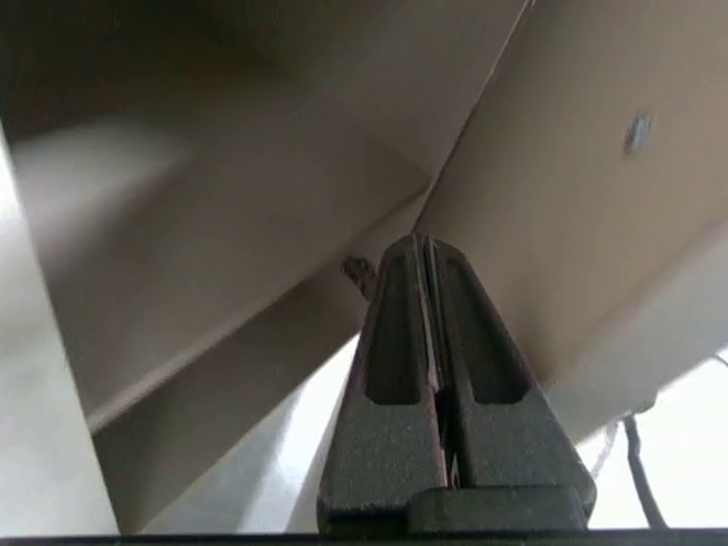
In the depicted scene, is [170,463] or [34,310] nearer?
[34,310]

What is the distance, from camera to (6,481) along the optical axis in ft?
0.690

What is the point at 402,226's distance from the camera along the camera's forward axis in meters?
0.535

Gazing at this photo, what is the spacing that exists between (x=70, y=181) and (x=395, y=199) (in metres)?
0.265

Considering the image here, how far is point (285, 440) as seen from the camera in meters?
0.691

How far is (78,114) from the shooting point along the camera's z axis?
1.383 feet

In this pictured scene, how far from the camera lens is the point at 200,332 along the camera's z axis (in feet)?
1.081

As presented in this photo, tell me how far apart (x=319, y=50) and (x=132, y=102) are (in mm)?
185

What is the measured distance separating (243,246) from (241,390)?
0.264m

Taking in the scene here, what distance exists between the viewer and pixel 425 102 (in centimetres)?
46.5

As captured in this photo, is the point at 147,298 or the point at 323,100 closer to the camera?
the point at 147,298

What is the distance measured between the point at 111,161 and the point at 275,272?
160 millimetres

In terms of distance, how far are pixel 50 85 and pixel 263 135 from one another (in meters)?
0.180

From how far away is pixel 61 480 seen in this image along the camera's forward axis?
9.91 inches

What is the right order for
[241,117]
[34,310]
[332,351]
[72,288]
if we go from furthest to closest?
[332,351] > [241,117] > [72,288] > [34,310]

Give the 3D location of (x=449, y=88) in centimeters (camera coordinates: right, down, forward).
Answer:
(7.8, -16.6, 44.3)

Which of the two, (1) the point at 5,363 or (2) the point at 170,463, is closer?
(1) the point at 5,363

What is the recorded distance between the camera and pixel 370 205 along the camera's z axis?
45.5cm

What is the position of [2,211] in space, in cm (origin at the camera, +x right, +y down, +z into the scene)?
(-9.2, -1.6, 13.0)

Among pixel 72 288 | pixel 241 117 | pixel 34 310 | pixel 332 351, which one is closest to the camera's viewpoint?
pixel 34 310

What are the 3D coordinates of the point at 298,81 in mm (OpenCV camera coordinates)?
(-71, -207, 539)

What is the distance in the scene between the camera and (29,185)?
0.360m

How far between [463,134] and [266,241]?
0.681 ft
